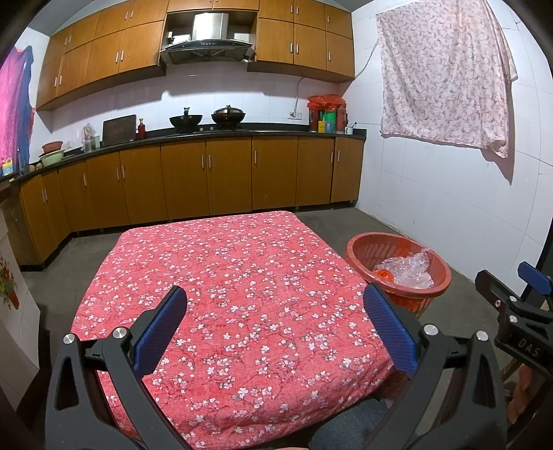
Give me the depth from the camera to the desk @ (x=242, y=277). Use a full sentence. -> By my estimate, the desk @ (x=242, y=277) is 0.38m from the camera.
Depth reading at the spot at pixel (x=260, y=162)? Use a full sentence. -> Seen from the camera, the spot at pixel (x=260, y=162) lies at a depth of 1.73m.
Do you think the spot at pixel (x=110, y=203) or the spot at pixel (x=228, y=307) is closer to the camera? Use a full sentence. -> Between the spot at pixel (x=110, y=203) and the spot at pixel (x=228, y=307), the one closer to the camera is the spot at pixel (x=228, y=307).
